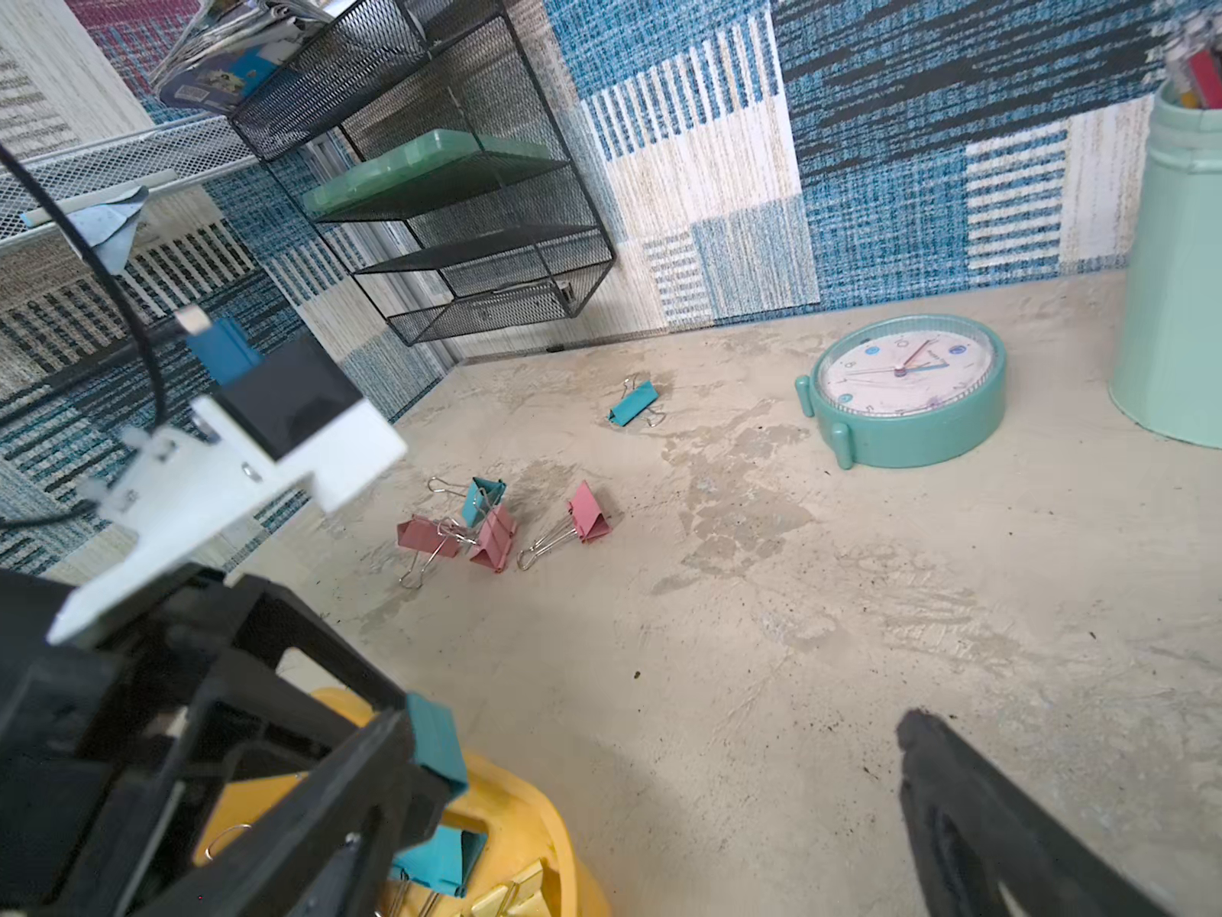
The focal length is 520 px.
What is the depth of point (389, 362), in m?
0.84
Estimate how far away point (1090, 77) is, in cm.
39.1
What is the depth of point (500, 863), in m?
0.25
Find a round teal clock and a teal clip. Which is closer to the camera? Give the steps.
Round teal clock: pixel (903, 387), depth ≈ 35.5 cm
Teal clip: pixel (639, 393), depth ≈ 53.3 cm
Comparison: 35.5 < 53.3
Answer: round teal clock
